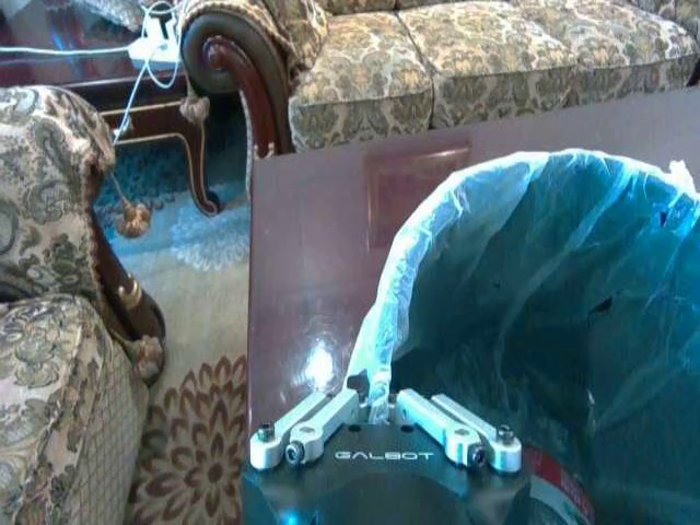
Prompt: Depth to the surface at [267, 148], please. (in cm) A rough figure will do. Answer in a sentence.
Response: The distance from the camera to the surface at [267, 148] is 131 centimetres.

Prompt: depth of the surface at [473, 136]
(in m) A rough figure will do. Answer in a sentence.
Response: Measured from the camera, the surface at [473, 136] is 0.93 metres away.

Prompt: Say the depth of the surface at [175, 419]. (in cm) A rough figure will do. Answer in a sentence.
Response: The distance between the lens and the surface at [175, 419] is 106 centimetres.

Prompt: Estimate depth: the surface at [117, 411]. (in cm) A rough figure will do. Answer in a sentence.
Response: Seen from the camera, the surface at [117, 411] lies at a depth of 85 centimetres.

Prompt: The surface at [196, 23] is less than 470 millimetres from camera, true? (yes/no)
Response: no

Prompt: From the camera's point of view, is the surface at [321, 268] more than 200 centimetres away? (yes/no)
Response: no

